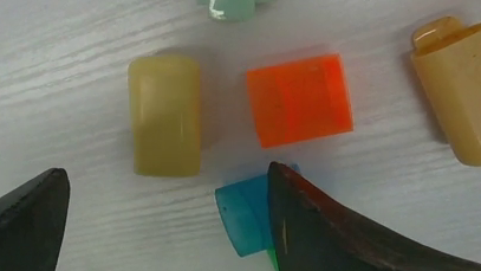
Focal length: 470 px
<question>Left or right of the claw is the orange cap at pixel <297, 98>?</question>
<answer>right</answer>
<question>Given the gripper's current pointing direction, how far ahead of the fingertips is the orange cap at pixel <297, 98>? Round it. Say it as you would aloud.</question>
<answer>two centimetres</answer>
